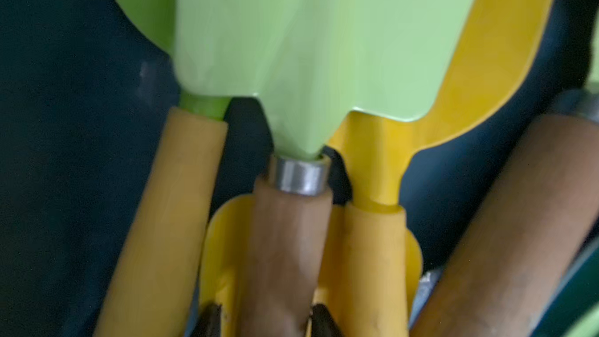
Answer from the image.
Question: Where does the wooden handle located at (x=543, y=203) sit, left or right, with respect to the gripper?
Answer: right

